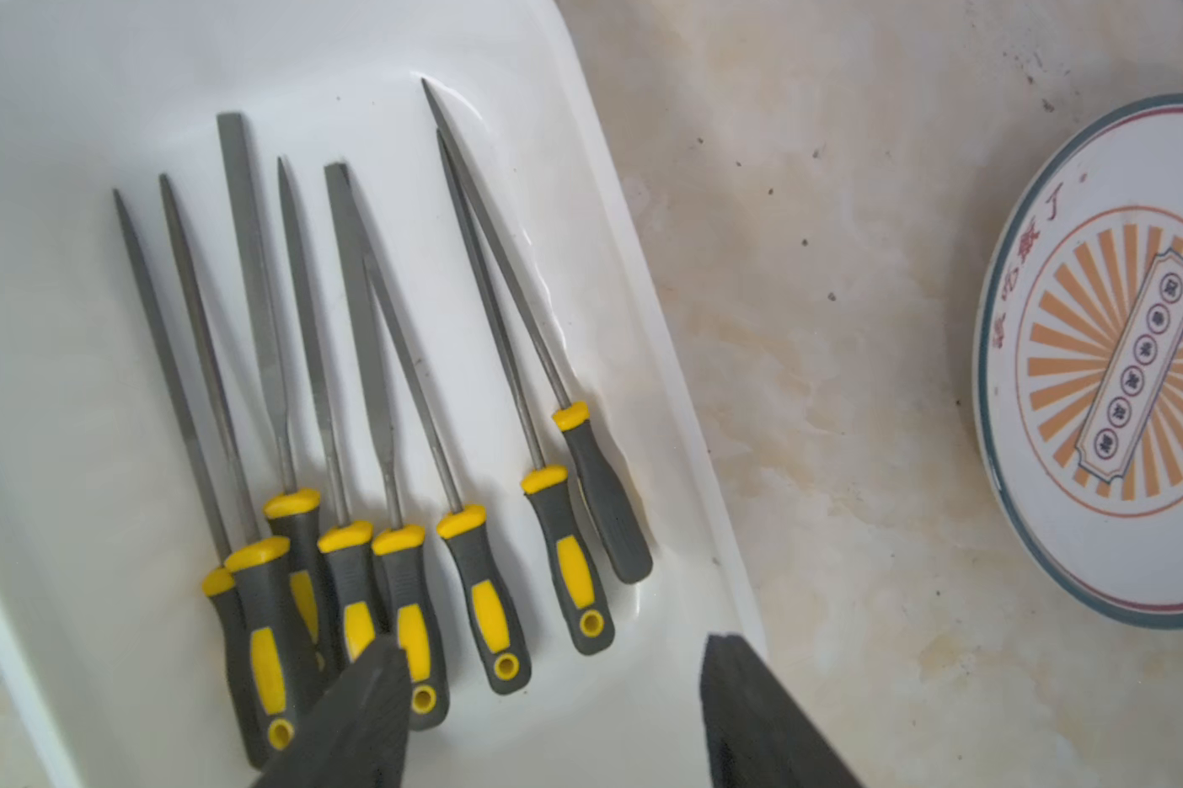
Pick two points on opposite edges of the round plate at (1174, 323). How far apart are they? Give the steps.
Physical size ~ 19.7 cm
Edges: (1174, 96), (1174, 625)
Size in pixels = 625 - 96 = 529 px
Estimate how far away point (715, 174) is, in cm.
21.4
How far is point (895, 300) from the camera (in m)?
0.23
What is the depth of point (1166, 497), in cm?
24.1
